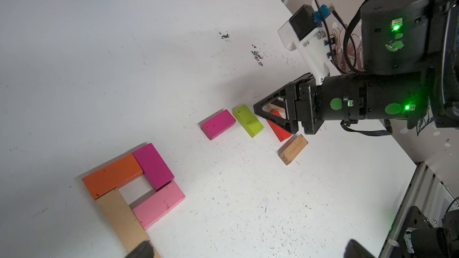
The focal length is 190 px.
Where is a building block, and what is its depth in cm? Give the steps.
Location: (152, 170)
Edges: (140, 148), (165, 185)
Span in the image = sqrt((165 - 140)^2 + (185 - 148)^2) = 45 px
True span ≈ 6.2 cm
Distance from the camera = focal length * true span / span in the image = 190 * 6.2 / 45 = 26.2 cm
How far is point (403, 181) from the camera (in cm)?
52.2
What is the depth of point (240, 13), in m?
0.555
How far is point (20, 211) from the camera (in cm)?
21.4
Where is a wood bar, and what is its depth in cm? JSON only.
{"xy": [122, 217], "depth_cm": 23.6}
